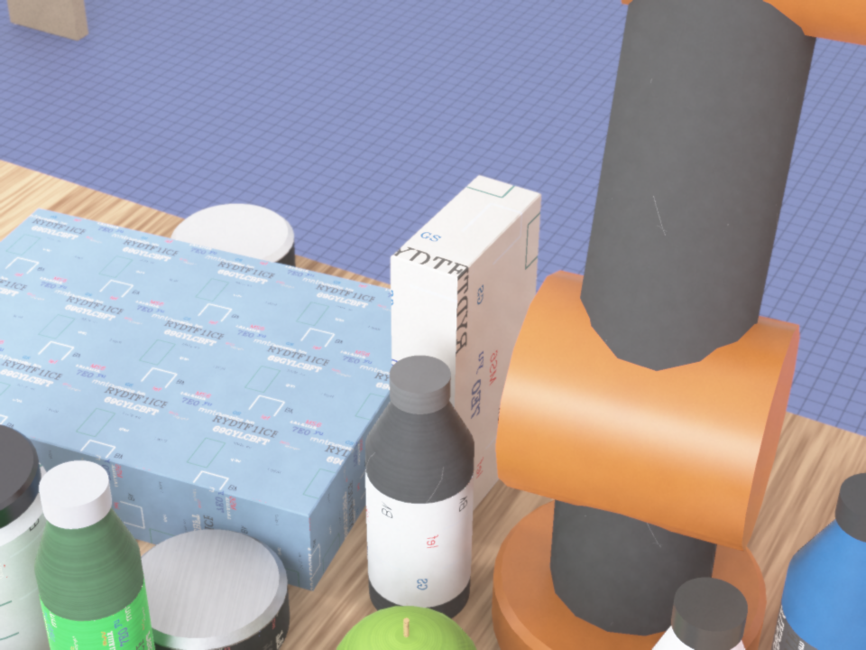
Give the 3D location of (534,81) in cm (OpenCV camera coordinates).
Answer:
(21.2, -50.7, 316.3)

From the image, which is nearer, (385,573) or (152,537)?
(385,573)

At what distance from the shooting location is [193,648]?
2.458 feet

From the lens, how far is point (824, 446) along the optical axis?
36.34 inches

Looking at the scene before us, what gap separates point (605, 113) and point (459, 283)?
2359mm

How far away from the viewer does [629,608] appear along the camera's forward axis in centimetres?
74.3

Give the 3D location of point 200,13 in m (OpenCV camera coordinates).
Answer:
(-0.523, -0.700, 3.415)

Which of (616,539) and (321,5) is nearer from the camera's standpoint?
(616,539)

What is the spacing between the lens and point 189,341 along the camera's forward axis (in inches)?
35.79

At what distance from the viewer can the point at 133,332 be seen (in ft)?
3.005

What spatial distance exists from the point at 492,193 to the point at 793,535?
0.856 feet

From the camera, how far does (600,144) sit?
295.2cm

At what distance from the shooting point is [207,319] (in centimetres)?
92.8

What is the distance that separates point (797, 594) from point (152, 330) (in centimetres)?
43.3

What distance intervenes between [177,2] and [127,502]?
2787 millimetres

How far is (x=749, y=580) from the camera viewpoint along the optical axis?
78.5 cm

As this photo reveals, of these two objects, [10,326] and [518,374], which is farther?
[10,326]
